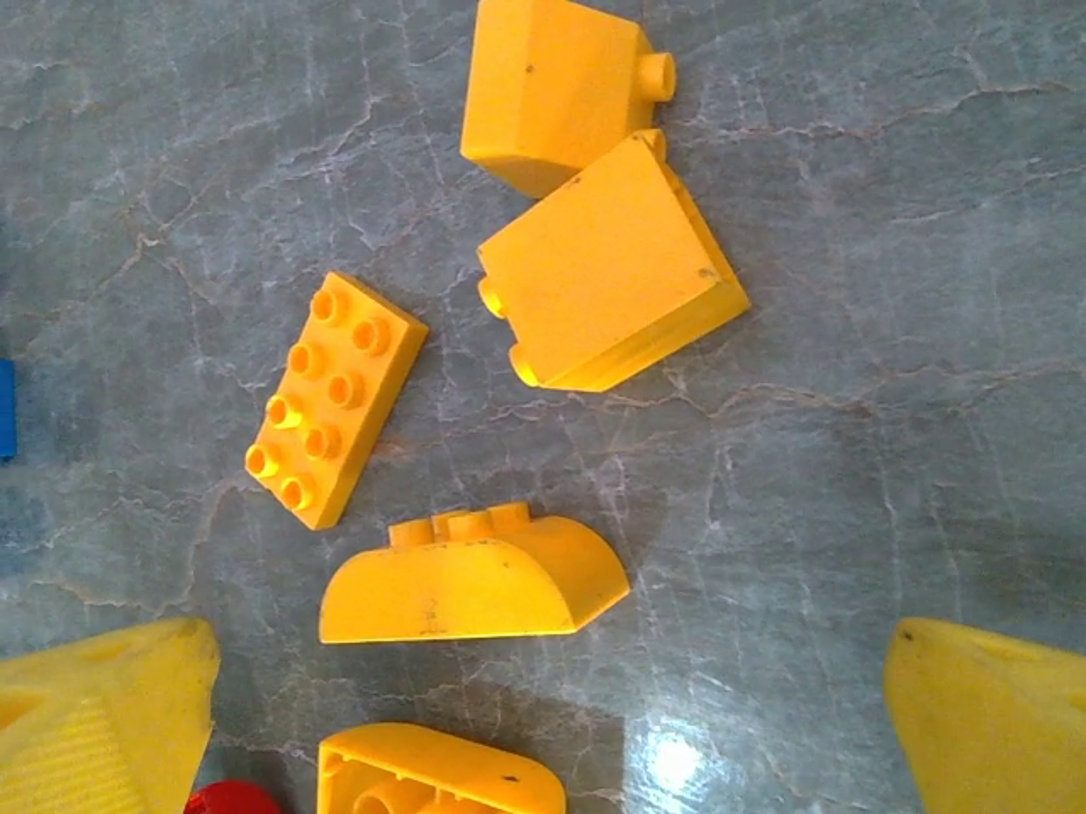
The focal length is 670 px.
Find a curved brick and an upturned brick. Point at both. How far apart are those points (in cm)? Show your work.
Curved brick: at (474, 585), depth ≈ 13.0 cm
Upturned brick: at (435, 774), depth ≈ 14.7 cm
Gap in the image plane ≈ 4.8 cm
Depth gap = 14.7 − 13.0 = 1.7 cm
Total distance = √(gap in the image plane² + depth gap²) = √(4.8² + 1.7²) = 5.1 cm
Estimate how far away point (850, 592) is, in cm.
12.9
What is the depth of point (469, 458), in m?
0.168
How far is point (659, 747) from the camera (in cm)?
14.5
